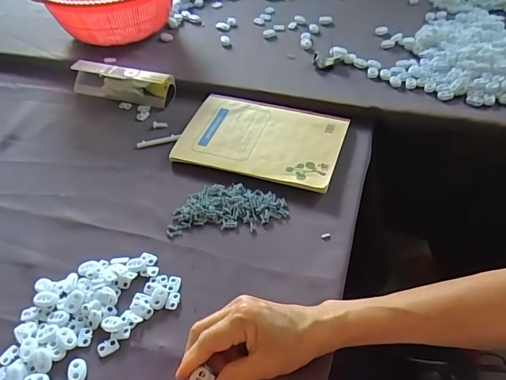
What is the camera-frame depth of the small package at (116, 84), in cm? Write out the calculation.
Edge pixels: (71, 69), (175, 88)
Physical size parallel to the image plane ≈ 15.7 cm
Apparent size = √((175 - 71)² + (88 - 69)²) = 106 px
Focal length ≈ 410 px
Distance from the camera = focal length × physical size / apparent size = 410 × 15.7 / 106 = 60.7 cm
